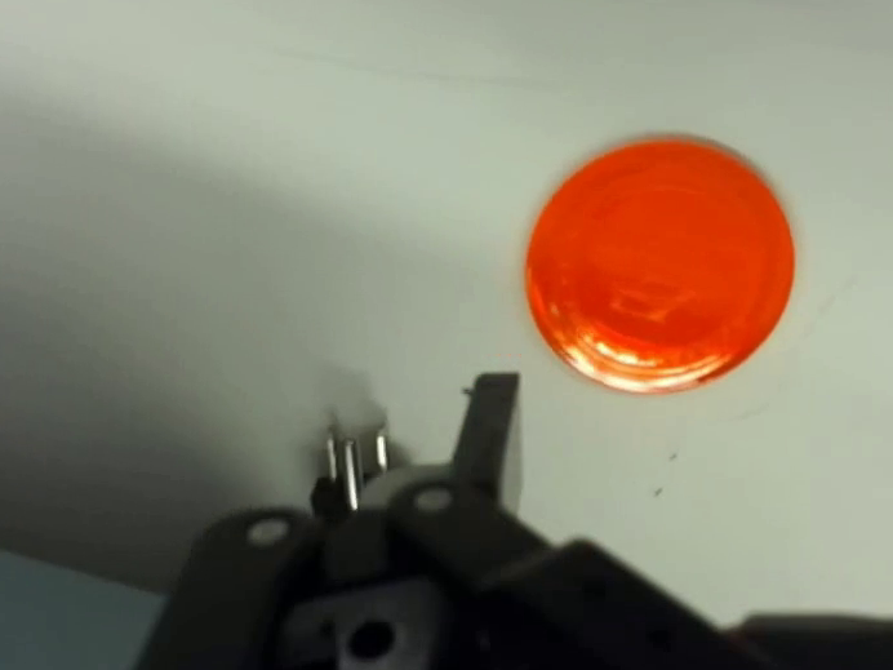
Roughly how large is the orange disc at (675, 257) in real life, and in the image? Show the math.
Real size ≈ 6.6 cm
Endpoints: (539, 326), (780, 205)
Apparent size = √((780 − 539)² + (326 − 205)²) = 270 px
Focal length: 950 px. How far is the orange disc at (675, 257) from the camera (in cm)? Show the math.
Distance from the camera = focal length × real size / apparent size = 950 × 6.6 / 270 = 23.2 cm
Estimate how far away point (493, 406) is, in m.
0.142
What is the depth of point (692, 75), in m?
0.215
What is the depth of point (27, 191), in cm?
21.4
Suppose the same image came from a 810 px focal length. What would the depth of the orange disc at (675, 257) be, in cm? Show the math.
Distance from the camera = focal length × real size / apparent size = 810 × 6.6 / 270 = 19.8 cm
